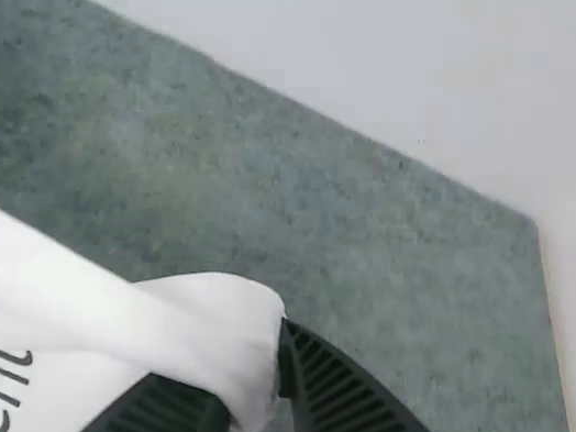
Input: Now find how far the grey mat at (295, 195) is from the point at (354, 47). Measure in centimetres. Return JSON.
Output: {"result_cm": 12.7}
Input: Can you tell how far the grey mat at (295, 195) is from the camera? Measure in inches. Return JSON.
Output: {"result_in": 14.8}
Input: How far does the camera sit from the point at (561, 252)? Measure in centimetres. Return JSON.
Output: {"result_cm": 48.5}
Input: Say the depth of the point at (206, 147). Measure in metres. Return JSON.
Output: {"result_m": 0.350}
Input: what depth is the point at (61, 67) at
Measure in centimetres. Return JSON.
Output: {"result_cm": 31.7}
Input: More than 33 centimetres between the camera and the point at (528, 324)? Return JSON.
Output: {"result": true}
